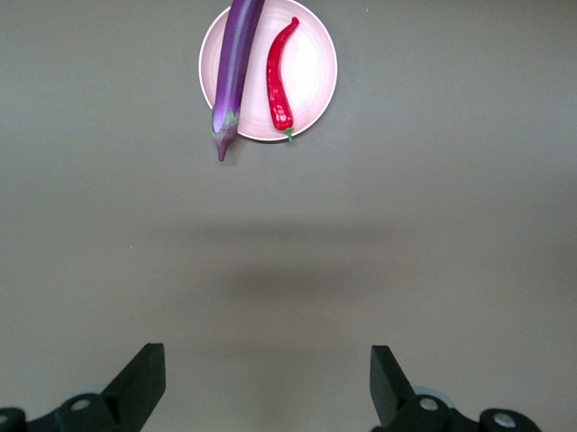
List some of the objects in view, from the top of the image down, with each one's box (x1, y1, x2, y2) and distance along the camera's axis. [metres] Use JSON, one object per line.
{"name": "pink plate", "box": [198, 0, 337, 141], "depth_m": 0.515}
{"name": "purple eggplant", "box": [212, 0, 265, 161], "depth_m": 0.461}
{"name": "red chili pepper", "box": [267, 17, 299, 142], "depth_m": 0.505}

